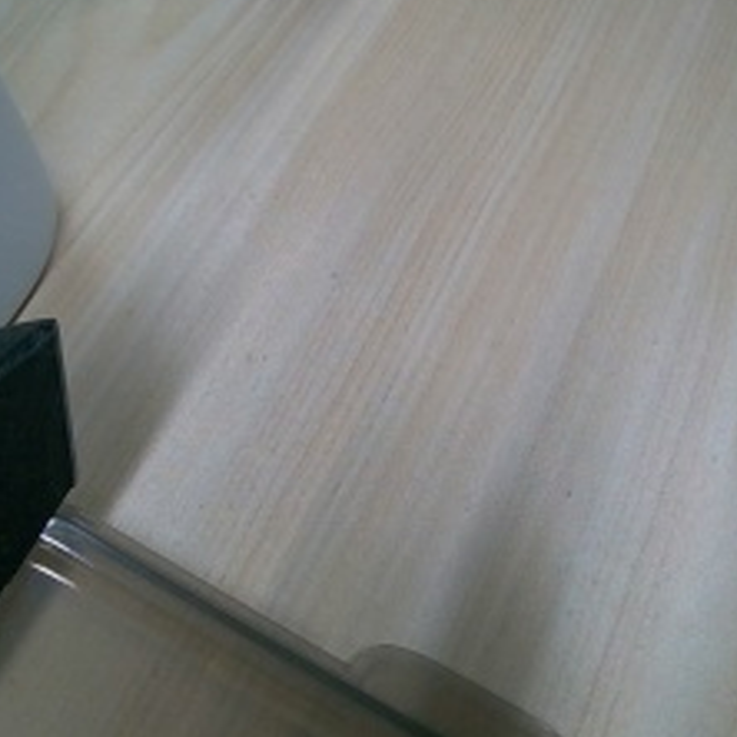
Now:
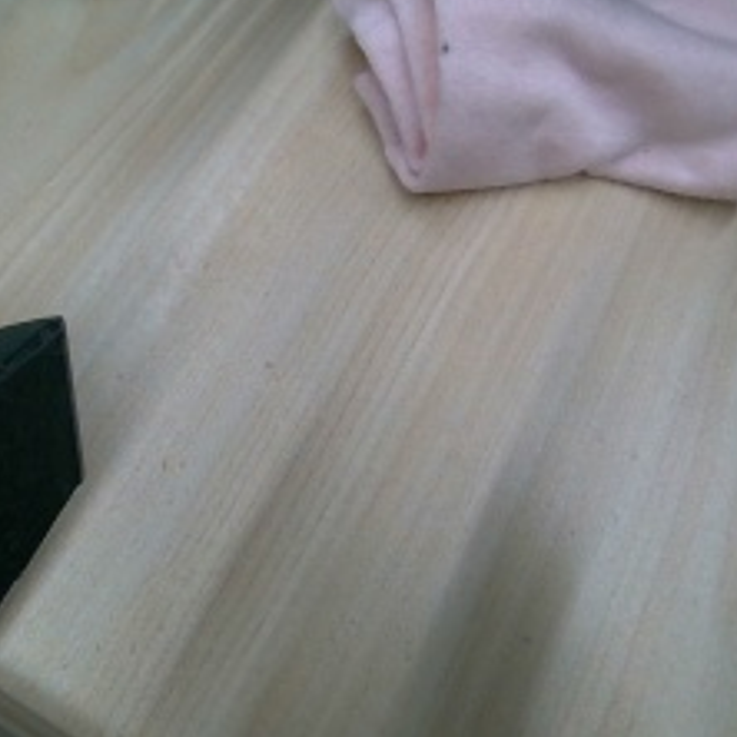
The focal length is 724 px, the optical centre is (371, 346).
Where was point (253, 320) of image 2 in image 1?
[319, 238]
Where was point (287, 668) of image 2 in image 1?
[364, 518]
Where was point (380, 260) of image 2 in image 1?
[425, 187]
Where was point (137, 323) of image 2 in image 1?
[219, 244]
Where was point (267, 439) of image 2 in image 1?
[336, 335]
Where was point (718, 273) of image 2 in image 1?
[723, 190]
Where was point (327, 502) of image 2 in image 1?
[390, 384]
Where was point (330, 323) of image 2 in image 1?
[385, 239]
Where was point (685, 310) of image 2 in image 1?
[695, 221]
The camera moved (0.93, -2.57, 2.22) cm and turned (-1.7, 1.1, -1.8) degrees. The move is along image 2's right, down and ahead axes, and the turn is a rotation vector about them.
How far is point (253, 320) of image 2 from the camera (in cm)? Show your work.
Match in image 1: (319, 238)
Lens distortion: small
Without the rotation = (319, 238) rotated by (1.7, -1.1, 1.8) degrees = (308, 214)
Parallax in y = 214 - 320 = -106 px
Pixels from centre = 214 - 346 = -132 px
Depth = (focal length * move down - pixels from centre * move ahead) / parallax = (724 * (-2.57) - (-132) * 2.22) / (-106) = (-1860.68 - (-293.04)) / (-106) = -1567.64 / (-106) = 14.8 cm
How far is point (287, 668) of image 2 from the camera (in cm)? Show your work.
Match in image 1: (364, 518)
Lens distortion: small
Without the rotation = (364, 518) rotated by (1.7, -1.1, 1.8) degrees = (345, 495)
Parallax in y = 495 - 668 = -173 px
Pixels from centre = 495 - 346 = 149 px
Depth = (focal length * move down - pixels from centre * move ahead) / parallax = (724 * (-2.57) - 149 * 2.22) / (-173) = (-1860.68 - 330.78) / (-173) = -2191.46 / (-173) = 12.7 cm
